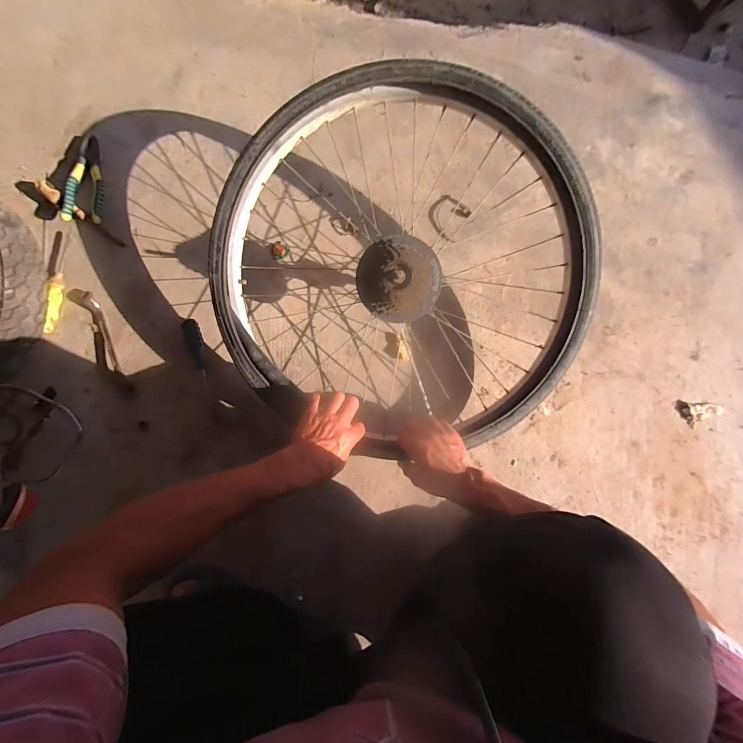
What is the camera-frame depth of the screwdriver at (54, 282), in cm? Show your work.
Edges: (60, 230), (52, 333)
Real size across the view ≈ 20.4 cm
Apparent size = √((60 − 52)² + (333 − 230)²) = 103 px
Focal length ≈ 350 px
Depth = focal length × real size / apparent size = 350 × 20.4 / 103 = 69.3 cm
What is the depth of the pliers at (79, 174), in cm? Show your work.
Edges: (84, 137), (74, 217)
Real size across the view ≈ 16.5 cm
Apparent size = √((84 − 74)² + (217 − 137)²) = 81 px
Depth = focal length × real size / apparent size = 350 × 16.5 / 81 = 71.3 cm
